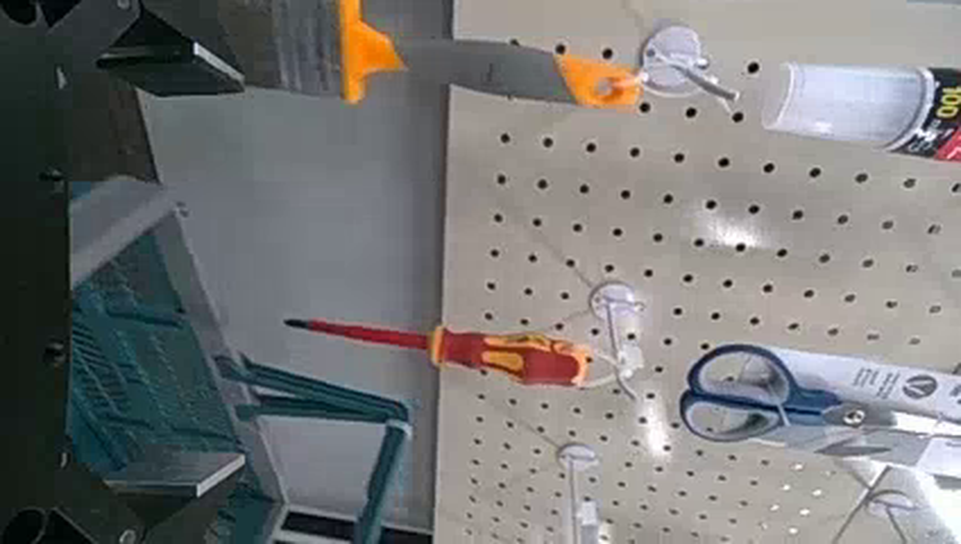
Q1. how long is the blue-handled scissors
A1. approximately 3.4in

